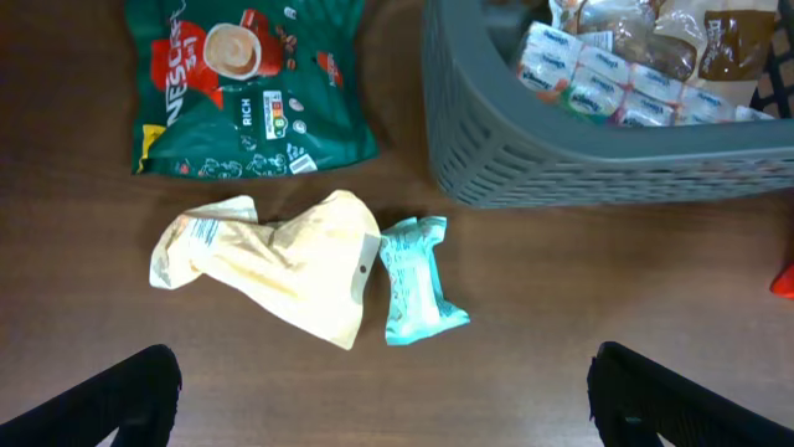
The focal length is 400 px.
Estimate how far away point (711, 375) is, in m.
0.434
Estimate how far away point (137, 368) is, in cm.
8.0
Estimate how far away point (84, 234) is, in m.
0.399
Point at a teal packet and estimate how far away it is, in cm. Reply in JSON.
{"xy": [423, 314], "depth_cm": 37.7}
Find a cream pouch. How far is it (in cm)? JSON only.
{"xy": [295, 262], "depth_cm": 38.3}
